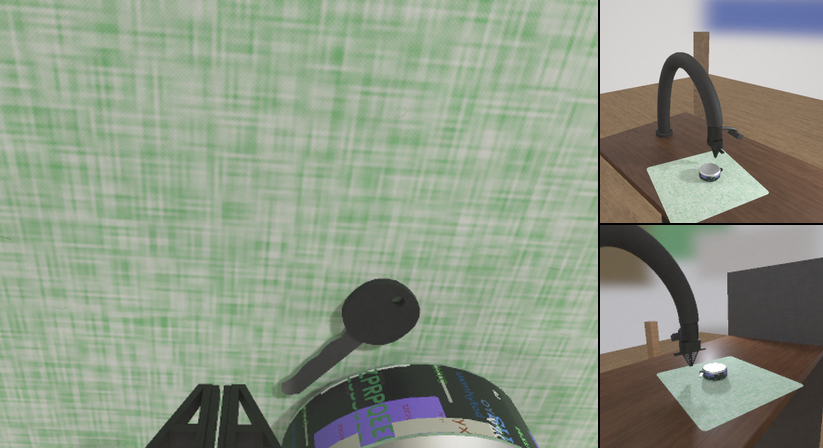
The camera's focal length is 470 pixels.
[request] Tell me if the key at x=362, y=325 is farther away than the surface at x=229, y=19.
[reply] yes
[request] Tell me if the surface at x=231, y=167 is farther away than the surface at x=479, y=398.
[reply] no
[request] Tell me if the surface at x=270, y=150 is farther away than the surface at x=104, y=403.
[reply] no
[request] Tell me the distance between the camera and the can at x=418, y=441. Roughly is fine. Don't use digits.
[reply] thirteen centimetres
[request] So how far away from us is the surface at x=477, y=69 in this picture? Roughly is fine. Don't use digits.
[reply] eleven centimetres
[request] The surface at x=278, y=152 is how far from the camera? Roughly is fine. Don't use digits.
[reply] twelve centimetres
